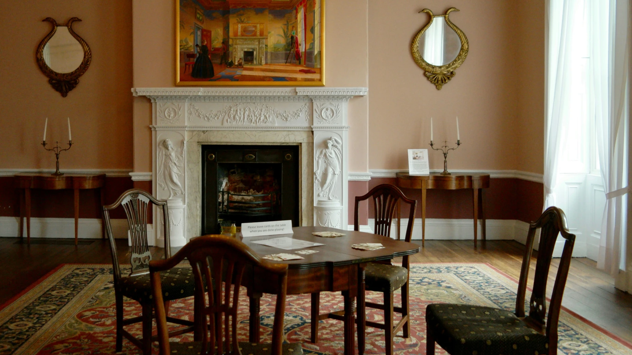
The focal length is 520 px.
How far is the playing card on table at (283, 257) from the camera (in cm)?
251.6
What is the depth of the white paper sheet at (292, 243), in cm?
287.5
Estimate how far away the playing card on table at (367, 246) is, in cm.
278.5
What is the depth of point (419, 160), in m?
5.922
